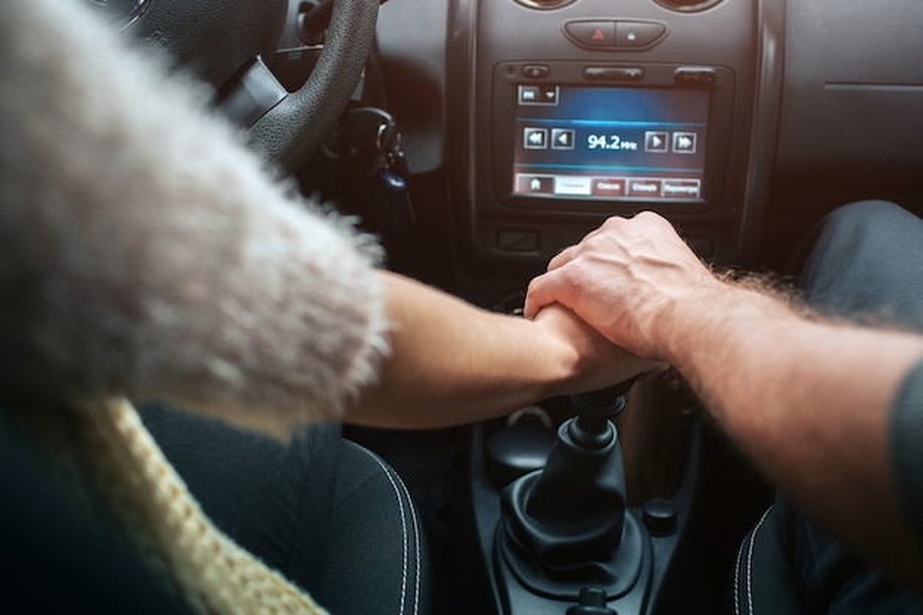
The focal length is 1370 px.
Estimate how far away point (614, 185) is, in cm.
110.6
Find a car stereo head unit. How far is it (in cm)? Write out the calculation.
Pixel: (609, 133)
Opposite edges: (494, 136), (727, 133)
Size in the image = √((727 - 494)² + (136 - 133)²) = 233 px
True size ≈ 18.6 cm
Depth = focal length · true size / size in the image = 1370 · 18.6 / 233 = 109.4 cm
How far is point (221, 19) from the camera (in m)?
0.881
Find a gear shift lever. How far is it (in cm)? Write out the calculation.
Pixel: (575, 509)
Opposite edges: (558, 596), (599, 391)
Size in the image = √((599 - 558)² + (596 - 391)²) = 209 px
True size ≈ 14.0 cm
Depth = focal length · true size / size in the image = 1370 · 14.0 / 209 = 91.8 cm
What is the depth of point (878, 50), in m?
1.069
